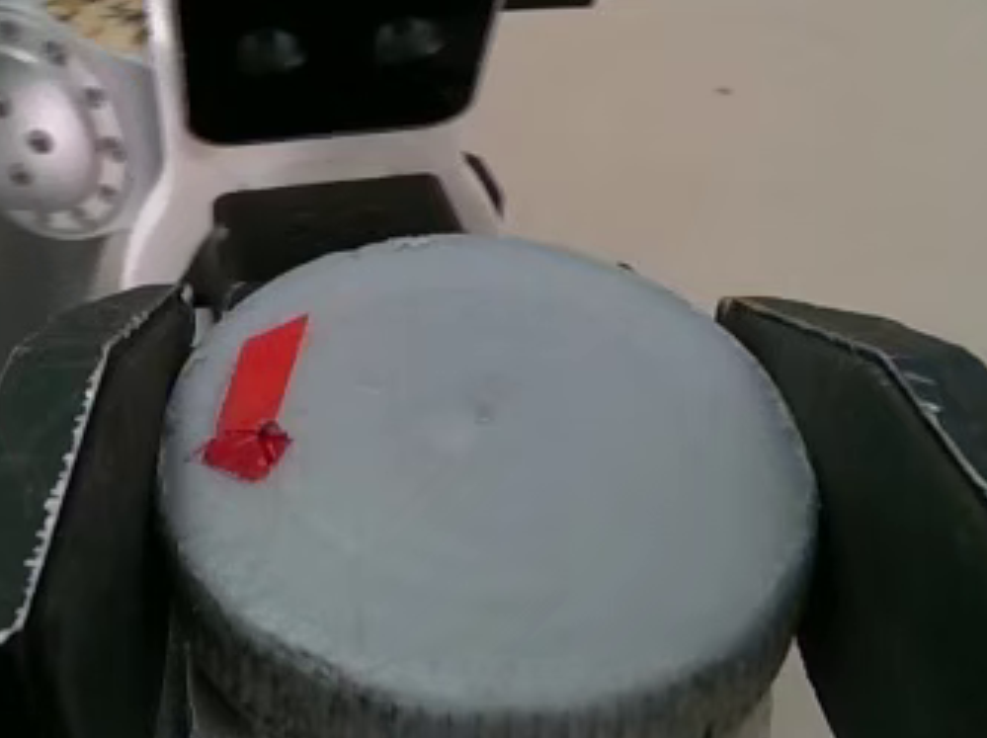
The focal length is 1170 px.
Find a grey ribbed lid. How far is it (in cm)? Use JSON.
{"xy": [481, 543], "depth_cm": 7.5}
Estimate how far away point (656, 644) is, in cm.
7.1
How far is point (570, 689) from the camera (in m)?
0.07
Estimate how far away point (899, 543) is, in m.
0.07
